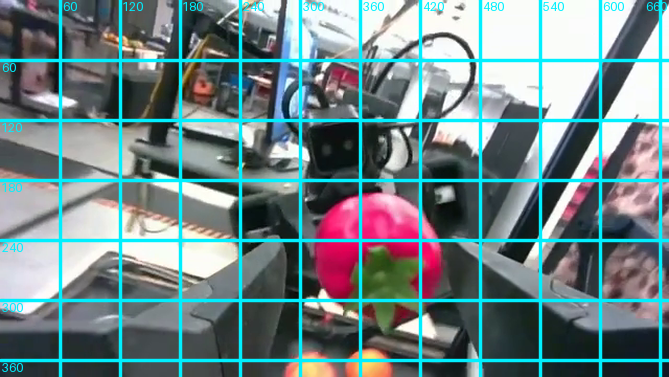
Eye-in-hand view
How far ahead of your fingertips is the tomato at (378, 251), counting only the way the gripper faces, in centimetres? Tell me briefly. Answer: About 4 cm along the axis.
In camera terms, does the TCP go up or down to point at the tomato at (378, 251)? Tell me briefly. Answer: The answer is down.
